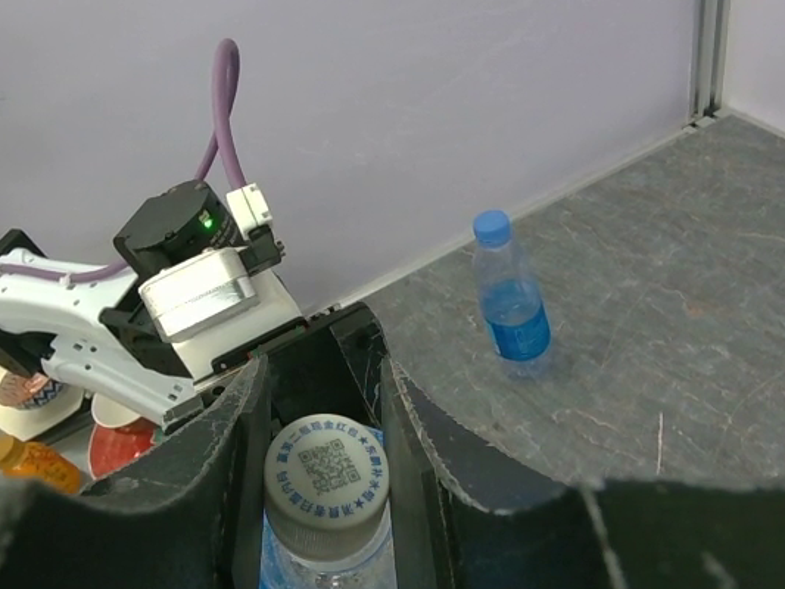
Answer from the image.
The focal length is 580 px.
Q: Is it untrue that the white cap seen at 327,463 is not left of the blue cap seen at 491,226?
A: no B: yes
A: B
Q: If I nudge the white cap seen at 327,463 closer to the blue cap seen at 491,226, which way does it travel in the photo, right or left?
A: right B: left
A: A
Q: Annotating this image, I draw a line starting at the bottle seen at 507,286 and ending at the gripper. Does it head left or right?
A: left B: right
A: A
